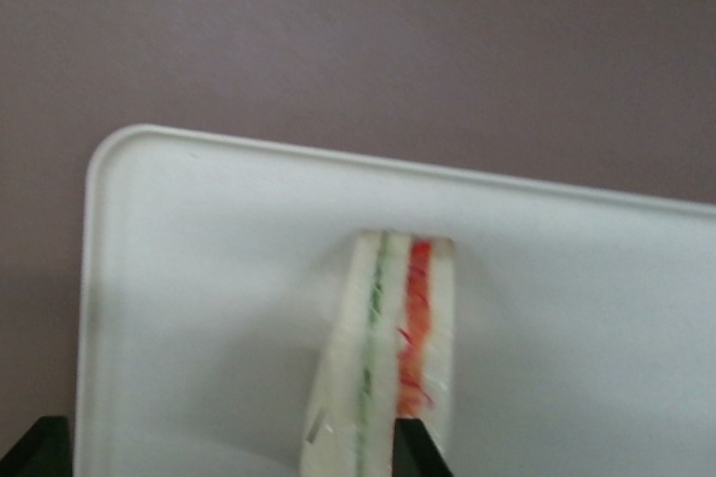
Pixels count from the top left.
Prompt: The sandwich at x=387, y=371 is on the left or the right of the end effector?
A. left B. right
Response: B

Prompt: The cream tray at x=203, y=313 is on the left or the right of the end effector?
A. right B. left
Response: B

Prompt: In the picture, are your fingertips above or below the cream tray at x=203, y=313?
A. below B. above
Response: A

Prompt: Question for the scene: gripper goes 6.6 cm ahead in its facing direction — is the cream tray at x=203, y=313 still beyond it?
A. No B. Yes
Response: B

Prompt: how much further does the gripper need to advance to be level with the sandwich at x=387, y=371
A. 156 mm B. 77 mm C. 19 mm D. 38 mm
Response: B

